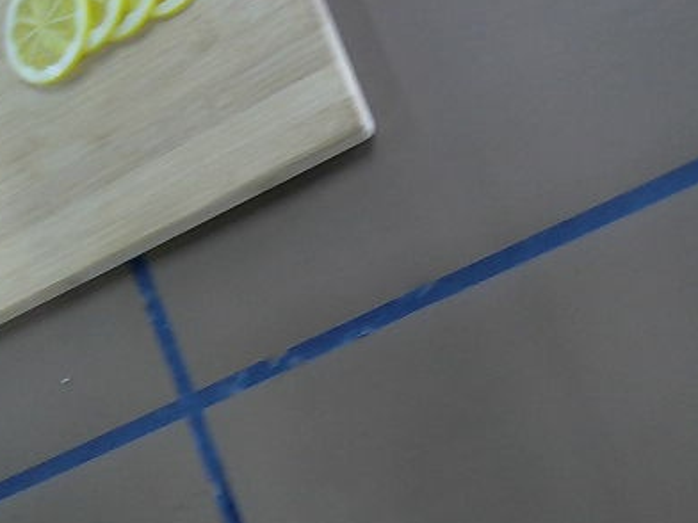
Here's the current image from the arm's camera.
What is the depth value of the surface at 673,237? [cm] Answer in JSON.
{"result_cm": 36.0}
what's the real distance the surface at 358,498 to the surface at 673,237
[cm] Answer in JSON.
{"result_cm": 18.7}
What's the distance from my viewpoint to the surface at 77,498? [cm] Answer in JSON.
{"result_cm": 43.2}
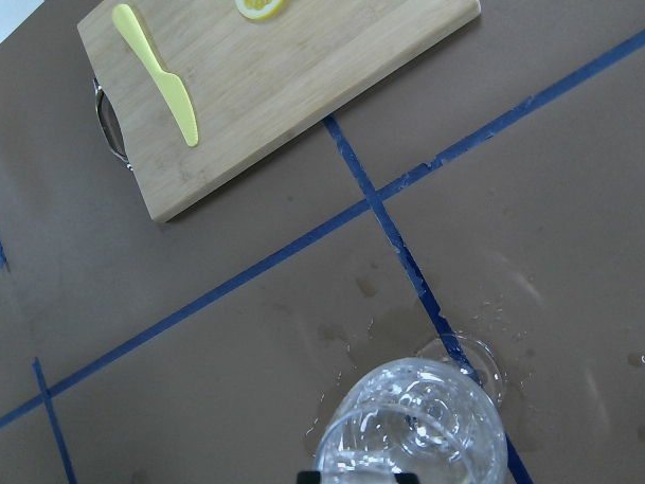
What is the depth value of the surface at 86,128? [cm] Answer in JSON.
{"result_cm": 51.2}
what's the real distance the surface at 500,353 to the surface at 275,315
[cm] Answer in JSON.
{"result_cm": 18.1}
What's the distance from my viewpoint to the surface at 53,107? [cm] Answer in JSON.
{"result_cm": 53.1}
